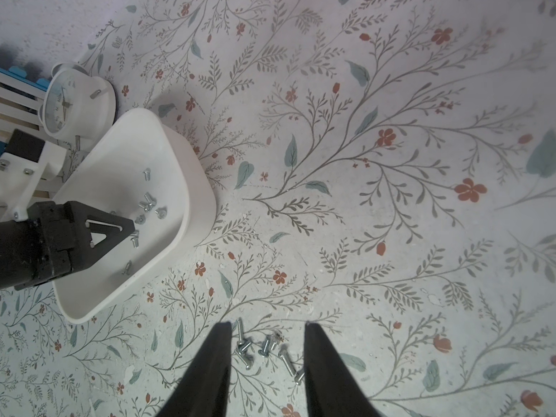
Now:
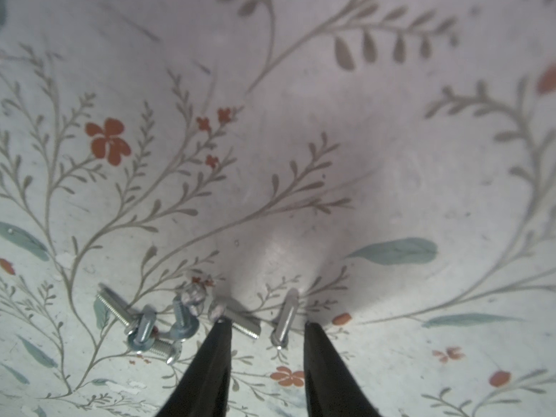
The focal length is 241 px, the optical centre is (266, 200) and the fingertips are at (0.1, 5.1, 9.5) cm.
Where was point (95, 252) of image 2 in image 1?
[249, 305]
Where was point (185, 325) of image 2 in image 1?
[265, 353]
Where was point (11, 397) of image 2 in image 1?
[133, 355]
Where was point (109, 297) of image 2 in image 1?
[239, 325]
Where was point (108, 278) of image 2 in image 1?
[245, 317]
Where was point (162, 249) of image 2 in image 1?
[273, 316]
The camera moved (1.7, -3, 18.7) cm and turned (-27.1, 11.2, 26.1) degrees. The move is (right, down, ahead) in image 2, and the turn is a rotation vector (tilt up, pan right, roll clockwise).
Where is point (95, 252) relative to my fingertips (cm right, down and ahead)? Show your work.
Match in image 1: (249, 305)
Lens distortion: small
Corrected for the turn = (249, 305) rotated by (27.1, -11.2, -26.1) degrees = (225, 196)
Disparity in x = 225 - 95 = 130 px
Pixels from centre = 225 - 266 = -41 px
Depth = (focal length * move right - pixels from centre * move ahead) / disparity = (241 * 1.7 - (-41) * 18.7) / 130 = (409.7 - (-766.7)) / 130 = 1176.4 / 130 = 9.0 cm
Right of the camera ≈ -6.3 cm
Down from the camera ≈ 1.8 cm
Offset = (right, down, depth) - fingertips = (-6.3, 1.8, 9.0) - (0.1, 5.1, 9.5) = (-6.4, -3.3, -0.5) cm
If I closed now, would that point be between the fingertips? no
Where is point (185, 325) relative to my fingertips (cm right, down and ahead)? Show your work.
Match in image 1: (265, 353)
Lens distortion: small, but non-square pixels can throw off triangulation
Depth by eye ≈ 10.0 cm
Right of the camera ≈ -3.3 cm
Down from the camera ≈ 4.8 cm
Offset = (right, down, depth) - fingertips = (-3.3, 4.8, 10.0) - (0.1, 5.1, 9.5) = (-3.4, -0.3, 0.5) cm
If I closed now, would that point be between the fingertips? maybe
